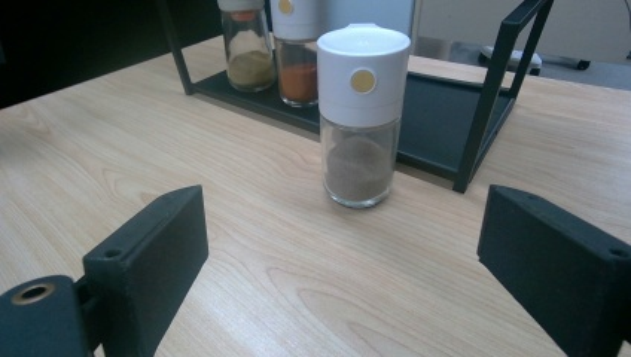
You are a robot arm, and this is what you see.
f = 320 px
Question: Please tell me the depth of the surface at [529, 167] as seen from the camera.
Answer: About 27.2 cm.

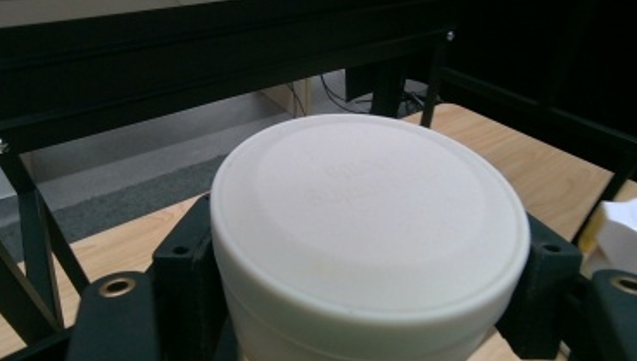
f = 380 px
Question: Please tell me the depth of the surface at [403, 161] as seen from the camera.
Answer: About 8.2 cm.

